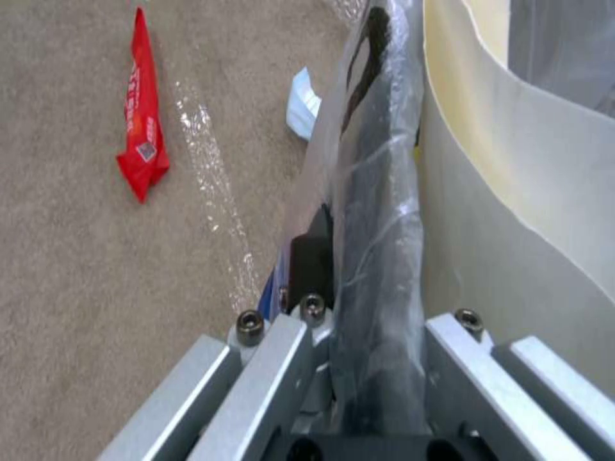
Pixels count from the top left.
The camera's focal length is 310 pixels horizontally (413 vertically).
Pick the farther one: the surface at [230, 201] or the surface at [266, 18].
The surface at [266, 18].
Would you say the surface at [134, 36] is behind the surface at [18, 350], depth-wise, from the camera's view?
Yes.
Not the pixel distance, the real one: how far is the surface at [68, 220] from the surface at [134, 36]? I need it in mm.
237 mm.
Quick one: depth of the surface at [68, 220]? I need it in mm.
407 mm.
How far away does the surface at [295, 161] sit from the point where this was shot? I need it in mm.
487 mm.
